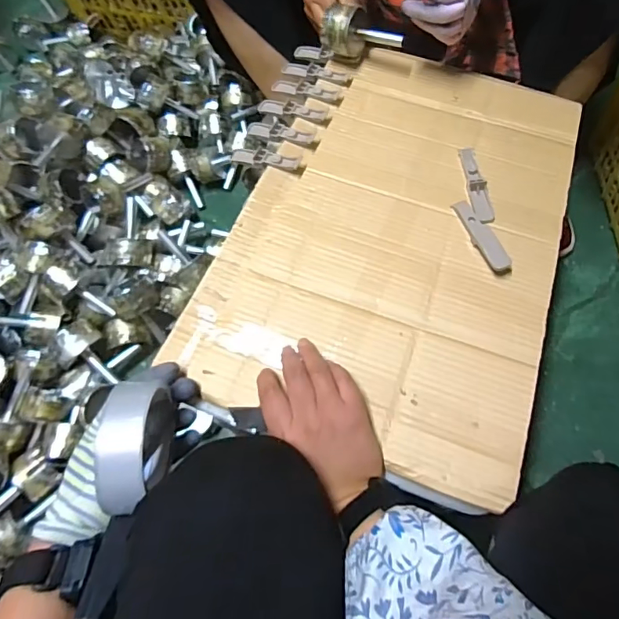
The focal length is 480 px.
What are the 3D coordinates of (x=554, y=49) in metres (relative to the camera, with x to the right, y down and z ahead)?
(0.349, -0.369, 0.592)

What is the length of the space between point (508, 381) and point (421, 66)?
0.43m

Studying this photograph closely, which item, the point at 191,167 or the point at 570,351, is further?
the point at 191,167

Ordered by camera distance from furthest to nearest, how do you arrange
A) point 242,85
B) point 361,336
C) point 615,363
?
point 242,85 > point 615,363 > point 361,336

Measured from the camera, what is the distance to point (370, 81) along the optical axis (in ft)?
1.95

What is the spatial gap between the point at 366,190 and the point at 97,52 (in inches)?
30.16

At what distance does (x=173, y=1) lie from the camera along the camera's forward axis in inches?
36.11

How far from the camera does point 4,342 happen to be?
0.80 m

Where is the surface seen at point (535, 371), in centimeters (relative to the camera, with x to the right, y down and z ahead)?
(21.9, 5.8, 45.2)

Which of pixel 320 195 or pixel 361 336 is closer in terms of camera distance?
pixel 361 336

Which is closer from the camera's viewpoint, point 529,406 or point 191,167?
point 529,406

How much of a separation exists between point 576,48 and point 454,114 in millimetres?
206

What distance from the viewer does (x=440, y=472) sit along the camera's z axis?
1.425ft

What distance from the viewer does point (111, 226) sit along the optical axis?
83.1cm

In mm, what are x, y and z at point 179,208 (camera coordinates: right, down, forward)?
(-216, -177, 835)

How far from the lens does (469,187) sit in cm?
52.3

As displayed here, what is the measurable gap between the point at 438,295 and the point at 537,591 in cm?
25.2

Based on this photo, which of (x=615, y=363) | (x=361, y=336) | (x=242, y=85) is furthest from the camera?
(x=242, y=85)

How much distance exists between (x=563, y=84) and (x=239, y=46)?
0.50 metres

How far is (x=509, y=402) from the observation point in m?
0.45

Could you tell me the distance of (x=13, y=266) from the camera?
763mm

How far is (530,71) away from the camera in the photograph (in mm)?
648

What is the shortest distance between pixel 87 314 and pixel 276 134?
1.338 feet
